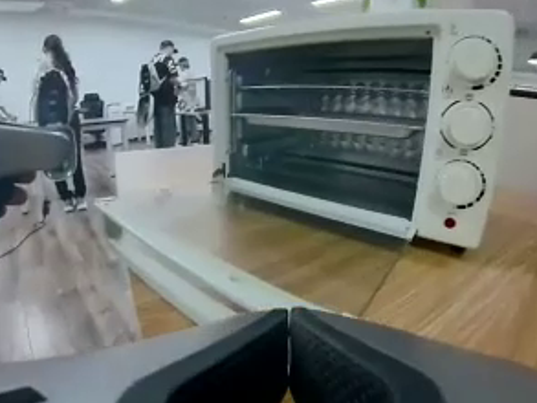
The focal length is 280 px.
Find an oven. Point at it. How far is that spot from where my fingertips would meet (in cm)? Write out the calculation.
Where the fingertips would meet: at (276, 309), depth ≈ 10.7 cm
Oven: at (365, 127), depth ≈ 33.5 cm
Forward = object depth - fingertip depth = 33.5 - 10.7 = 22.8 cm
Right of the fingertips ≈ 9.6 cm
Down from the fingertips ≈ -11.7 cm
Distance = √(forward² + right² + down²) = √(22.8² + 9.6² + (-11.7)²) = 27.4 cm
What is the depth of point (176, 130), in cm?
355.9
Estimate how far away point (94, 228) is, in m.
1.862
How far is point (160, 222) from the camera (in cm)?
36.3
